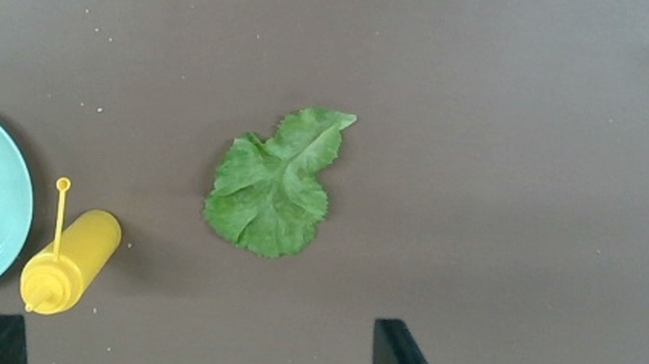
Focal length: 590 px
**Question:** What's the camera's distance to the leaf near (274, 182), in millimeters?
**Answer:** Around 571 millimeters.

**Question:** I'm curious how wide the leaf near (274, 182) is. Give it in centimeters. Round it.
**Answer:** Around 10 centimeters.

